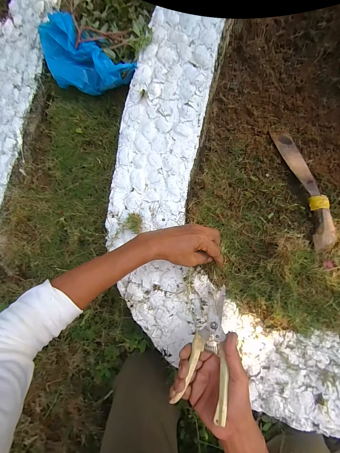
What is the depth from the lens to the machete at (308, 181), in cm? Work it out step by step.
Edge pixels: (285, 132), (331, 248)
Physical span across the line of sight ≈ 27.2 cm
Span in the image = √((331 - 285)² + (248 - 132)²) = 125 px
Focal length ≈ 210 px
Depth = focal length × physical span / span in the image = 210 × 27.2 / 125 = 45.7 cm
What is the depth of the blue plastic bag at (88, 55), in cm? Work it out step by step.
Edge pixels: (44, 22), (128, 84)
Physical span across the line of sight ≈ 24.5 cm
Span in the image = √((128 - 44)² + (84 - 22)²) = 104 px
Depth = focal length × physical span / span in the image = 210 × 24.5 / 104 = 49.5 cm
